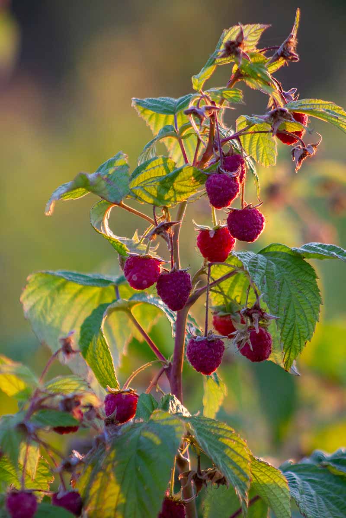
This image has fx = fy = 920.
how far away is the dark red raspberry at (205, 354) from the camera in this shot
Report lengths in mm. 446
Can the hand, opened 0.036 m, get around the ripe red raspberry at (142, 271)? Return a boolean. True
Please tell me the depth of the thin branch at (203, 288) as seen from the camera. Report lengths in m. 0.454
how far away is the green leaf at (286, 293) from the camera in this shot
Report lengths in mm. 444
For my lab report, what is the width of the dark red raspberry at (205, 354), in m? 0.018
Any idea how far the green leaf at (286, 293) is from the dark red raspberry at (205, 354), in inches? 1.9
